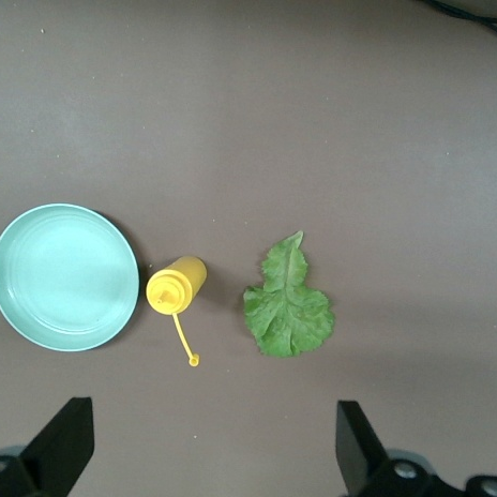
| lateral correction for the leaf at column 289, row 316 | right 7 centimeters |
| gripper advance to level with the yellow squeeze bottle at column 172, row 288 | 25 centimeters |
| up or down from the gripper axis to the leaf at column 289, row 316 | down |
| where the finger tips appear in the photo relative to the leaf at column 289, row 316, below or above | below |
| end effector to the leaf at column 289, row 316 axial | 39 centimeters |
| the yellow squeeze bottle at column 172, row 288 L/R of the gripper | left |
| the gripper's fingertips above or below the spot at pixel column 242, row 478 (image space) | above |
